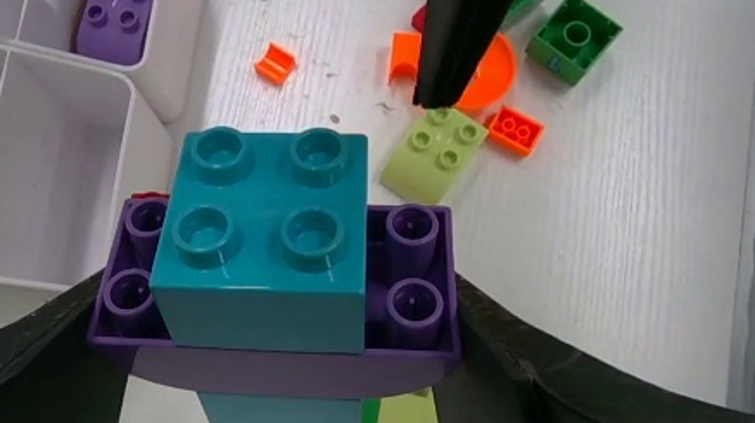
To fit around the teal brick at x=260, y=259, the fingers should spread 0.031 meters.
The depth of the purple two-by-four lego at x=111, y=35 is 0.312 meters.
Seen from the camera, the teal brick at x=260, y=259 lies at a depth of 0.101 meters.
